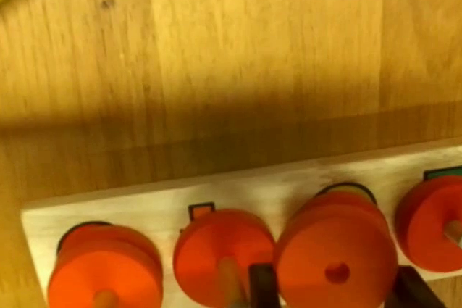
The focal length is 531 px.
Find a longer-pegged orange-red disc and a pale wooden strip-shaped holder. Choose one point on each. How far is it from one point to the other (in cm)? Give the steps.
Longer-pegged orange-red disc: at (214, 252), depth ≈ 17.7 cm
Pale wooden strip-shaped holder: at (387, 176), depth ≈ 18.2 cm
Gap in the image plane ≈ 6.4 cm
Depth gap = 18.2 − 17.7 = 0.5 cm
Distance = √(gap in the image plane² + depth gap²) = √(6.4² + 0.5²) = 6.4 cm
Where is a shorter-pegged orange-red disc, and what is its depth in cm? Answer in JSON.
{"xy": [431, 216], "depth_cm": 17.8}
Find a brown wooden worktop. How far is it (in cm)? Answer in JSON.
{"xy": [243, 45], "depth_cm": 17.6}
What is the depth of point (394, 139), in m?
0.20
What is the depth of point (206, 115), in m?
0.18
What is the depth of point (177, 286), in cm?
19.1
